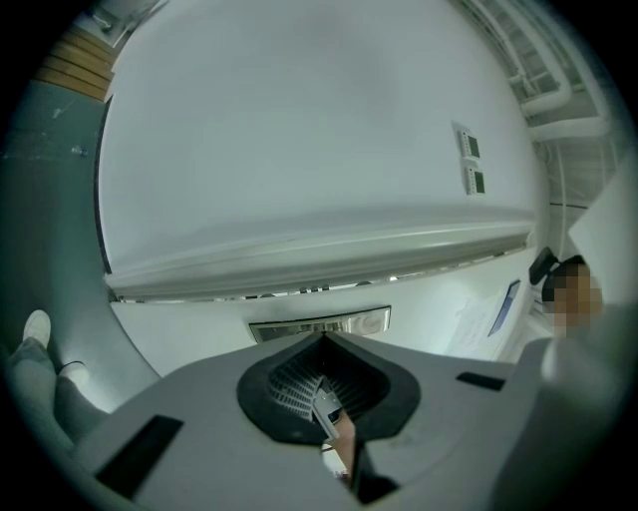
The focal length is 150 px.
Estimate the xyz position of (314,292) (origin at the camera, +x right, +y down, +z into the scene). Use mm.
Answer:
(-10, 69, 287)

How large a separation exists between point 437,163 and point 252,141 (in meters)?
0.412

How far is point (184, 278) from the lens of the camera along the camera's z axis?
1.012 ft

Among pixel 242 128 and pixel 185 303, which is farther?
pixel 185 303

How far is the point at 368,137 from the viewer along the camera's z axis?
252mm

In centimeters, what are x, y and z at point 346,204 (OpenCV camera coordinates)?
(5.4, -10.7, 28.8)

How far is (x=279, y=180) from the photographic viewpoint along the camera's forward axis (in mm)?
274

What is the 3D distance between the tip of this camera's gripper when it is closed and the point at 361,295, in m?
0.197

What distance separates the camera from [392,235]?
0.285 meters

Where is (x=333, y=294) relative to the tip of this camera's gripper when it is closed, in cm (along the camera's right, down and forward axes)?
(1.9, 2.0, 17.8)

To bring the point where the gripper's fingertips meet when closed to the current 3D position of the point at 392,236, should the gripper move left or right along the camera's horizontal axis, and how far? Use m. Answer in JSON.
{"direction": "right", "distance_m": 0.140}

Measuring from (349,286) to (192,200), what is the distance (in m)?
0.402

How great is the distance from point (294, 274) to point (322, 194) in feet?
0.569

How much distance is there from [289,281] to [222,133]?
0.365 metres

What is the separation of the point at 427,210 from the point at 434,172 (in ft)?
0.306

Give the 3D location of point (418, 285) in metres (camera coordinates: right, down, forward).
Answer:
(0.214, 0.061, 0.289)

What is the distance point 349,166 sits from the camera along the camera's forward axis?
0.268m

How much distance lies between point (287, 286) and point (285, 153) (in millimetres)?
275

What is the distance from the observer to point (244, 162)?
0.261 m

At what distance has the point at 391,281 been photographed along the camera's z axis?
29.1cm

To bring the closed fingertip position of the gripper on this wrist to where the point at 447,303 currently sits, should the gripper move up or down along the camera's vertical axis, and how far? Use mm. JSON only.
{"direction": "down", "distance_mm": 65}

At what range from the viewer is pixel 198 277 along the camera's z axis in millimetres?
308

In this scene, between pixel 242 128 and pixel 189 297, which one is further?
pixel 189 297

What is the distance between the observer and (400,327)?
31.6 centimetres
